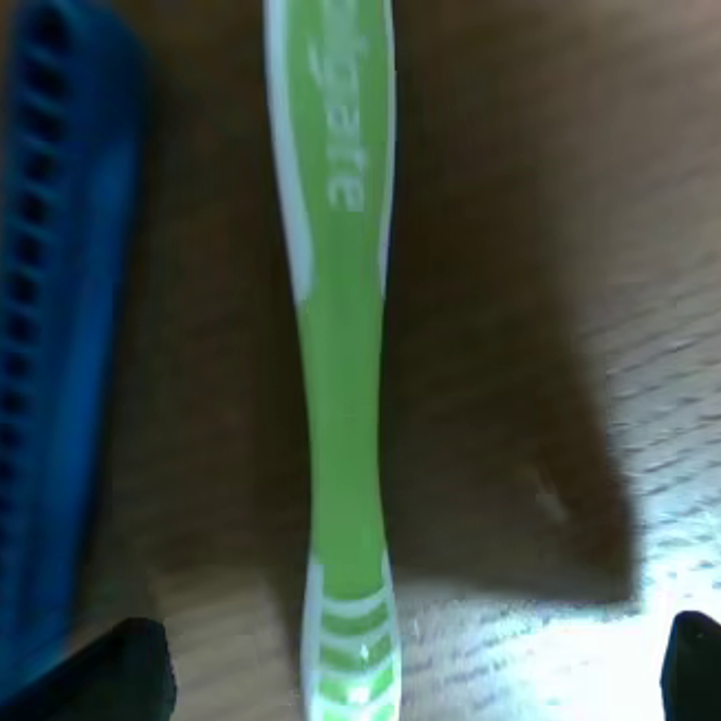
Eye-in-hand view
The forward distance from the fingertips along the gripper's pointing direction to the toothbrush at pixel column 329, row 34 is 0.009m.
